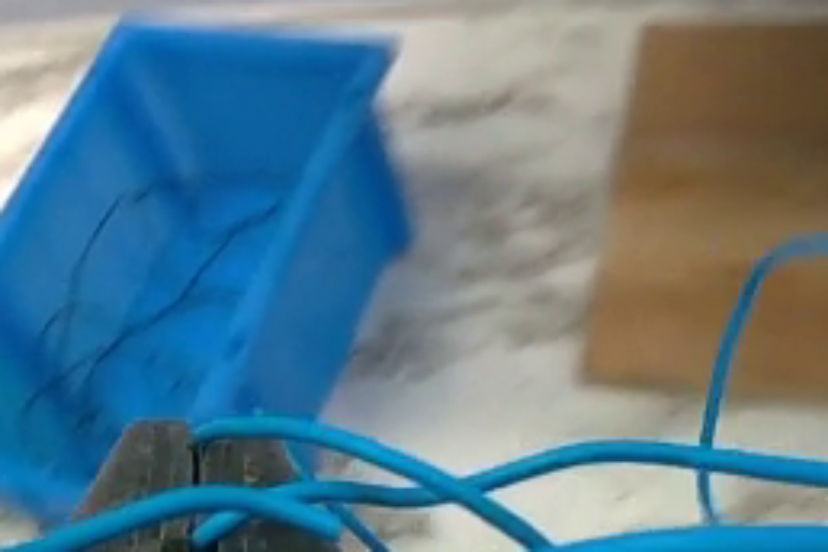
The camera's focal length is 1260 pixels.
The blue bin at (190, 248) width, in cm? 17.2 cm
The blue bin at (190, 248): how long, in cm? 25.3 cm
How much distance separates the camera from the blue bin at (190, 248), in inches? 26.9 in
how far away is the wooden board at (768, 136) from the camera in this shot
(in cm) 60.4 cm
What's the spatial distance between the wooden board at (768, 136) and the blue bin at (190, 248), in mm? 297 mm
